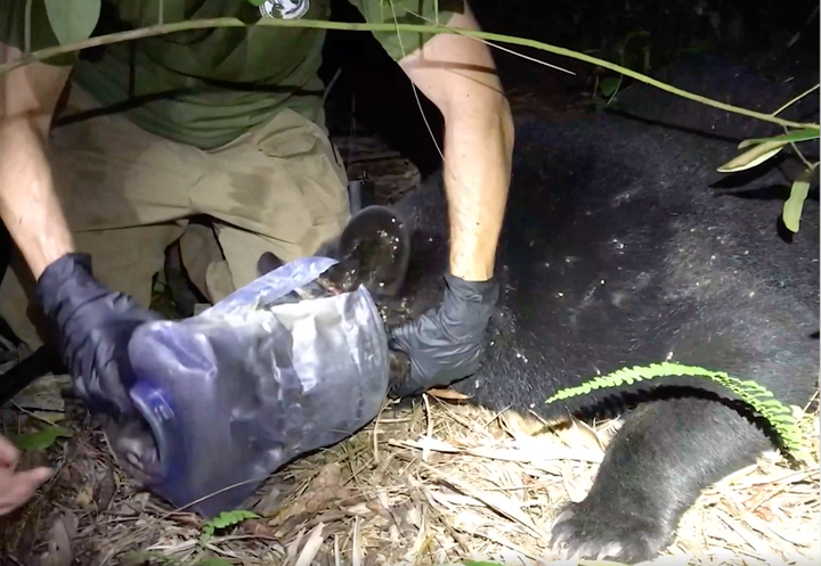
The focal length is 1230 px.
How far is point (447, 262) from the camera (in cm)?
149.2
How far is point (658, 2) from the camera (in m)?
1.601
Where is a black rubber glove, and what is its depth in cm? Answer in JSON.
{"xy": [91, 331], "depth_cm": 133.3}
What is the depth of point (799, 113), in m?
1.455
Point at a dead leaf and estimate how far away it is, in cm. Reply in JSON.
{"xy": [753, 157], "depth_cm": 131.5}
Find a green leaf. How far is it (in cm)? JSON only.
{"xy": [721, 378], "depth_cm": 136.3}
